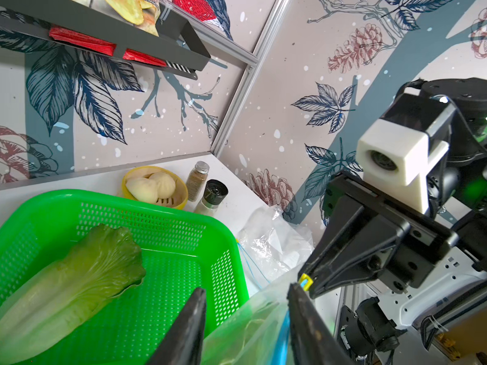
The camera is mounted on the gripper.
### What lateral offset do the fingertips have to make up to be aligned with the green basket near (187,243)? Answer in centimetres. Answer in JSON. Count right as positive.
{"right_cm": -14}

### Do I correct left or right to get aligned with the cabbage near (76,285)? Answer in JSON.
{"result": "left"}

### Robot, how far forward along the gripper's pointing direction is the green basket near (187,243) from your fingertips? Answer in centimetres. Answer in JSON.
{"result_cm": 31}

